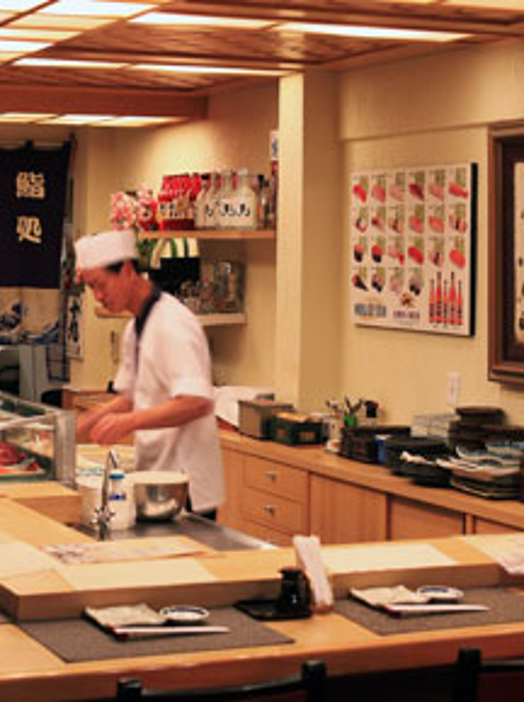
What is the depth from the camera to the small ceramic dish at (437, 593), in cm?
318.5
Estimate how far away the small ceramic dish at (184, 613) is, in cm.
299.4
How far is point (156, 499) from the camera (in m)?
4.266
